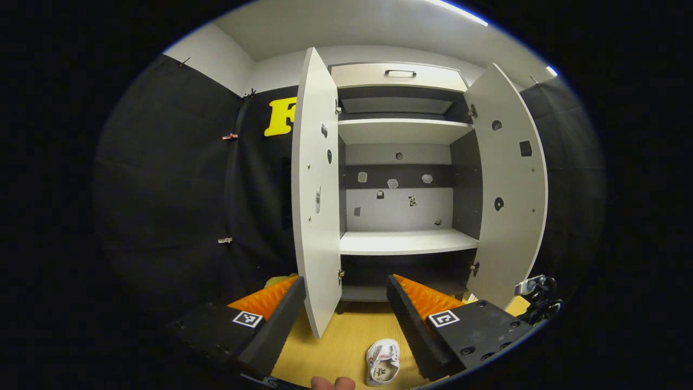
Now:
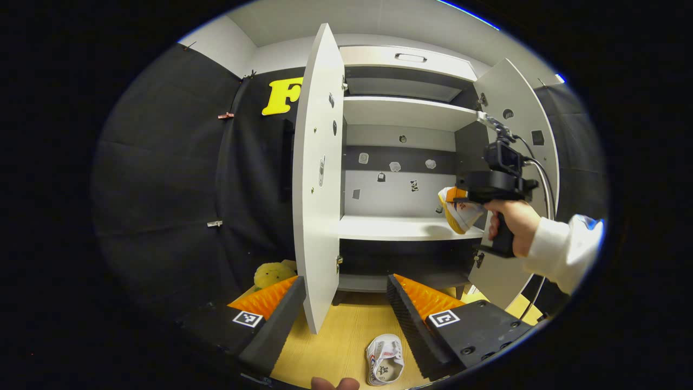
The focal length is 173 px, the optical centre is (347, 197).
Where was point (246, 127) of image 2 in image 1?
[250, 148]
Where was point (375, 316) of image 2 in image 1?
[377, 324]
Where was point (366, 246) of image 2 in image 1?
[367, 261]
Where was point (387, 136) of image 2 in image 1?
[384, 154]
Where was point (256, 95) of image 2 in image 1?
[258, 115]
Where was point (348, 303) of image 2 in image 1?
[351, 312]
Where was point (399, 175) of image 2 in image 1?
[397, 192]
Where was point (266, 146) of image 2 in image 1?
[270, 166]
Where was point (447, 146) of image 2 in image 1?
[443, 159]
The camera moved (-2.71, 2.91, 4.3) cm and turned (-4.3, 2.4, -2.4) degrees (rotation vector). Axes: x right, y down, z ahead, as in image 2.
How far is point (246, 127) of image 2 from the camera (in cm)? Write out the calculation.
Same point in image 1: (250, 148)
Lens distortion: too large to triangulate
Estimated depth ≈ 83.9 cm
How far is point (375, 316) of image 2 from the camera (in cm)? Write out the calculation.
Same point in image 1: (377, 324)
Lens distortion: too large to triangulate
Estimated depth ≈ 43.4 cm
